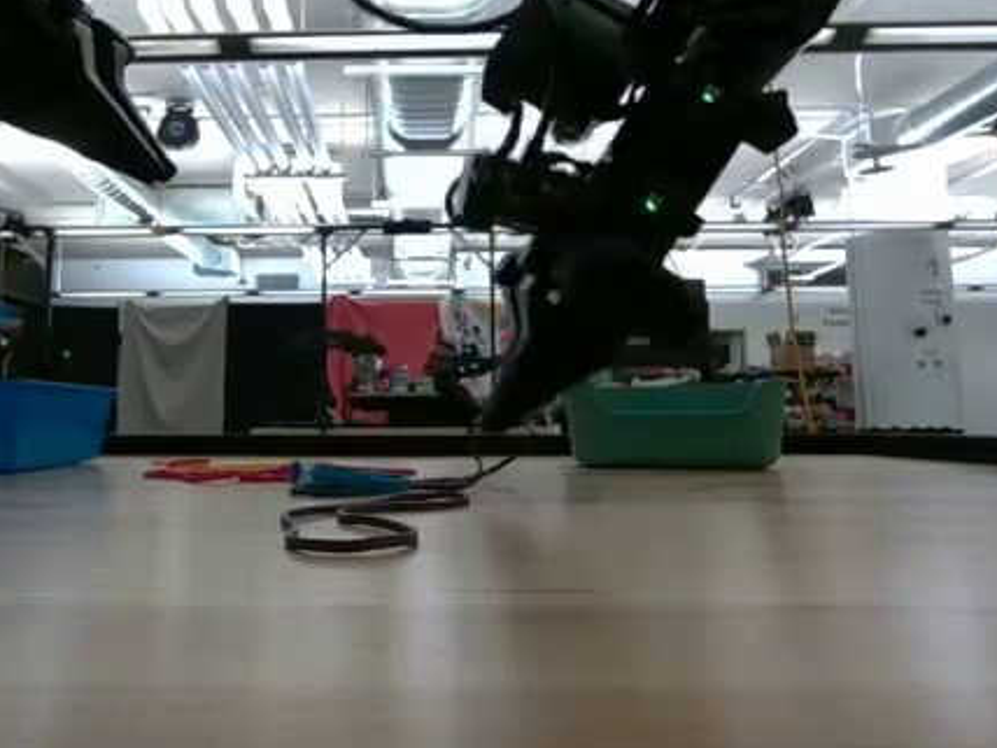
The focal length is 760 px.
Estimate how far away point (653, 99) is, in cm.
37.9
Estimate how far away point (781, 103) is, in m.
0.373
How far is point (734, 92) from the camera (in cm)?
36.7
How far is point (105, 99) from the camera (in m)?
0.365
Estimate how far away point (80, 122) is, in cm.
36.8
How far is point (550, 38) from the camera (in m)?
0.378
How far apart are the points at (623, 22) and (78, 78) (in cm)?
27.4
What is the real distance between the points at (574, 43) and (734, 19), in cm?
7.5
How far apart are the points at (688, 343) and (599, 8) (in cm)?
19.5
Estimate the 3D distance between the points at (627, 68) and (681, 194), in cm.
7.0
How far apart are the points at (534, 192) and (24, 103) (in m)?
0.242
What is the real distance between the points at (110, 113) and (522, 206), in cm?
20.5
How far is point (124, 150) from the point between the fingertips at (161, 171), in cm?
2.6
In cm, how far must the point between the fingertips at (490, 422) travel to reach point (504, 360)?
3.4
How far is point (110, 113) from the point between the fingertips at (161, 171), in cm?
4.1
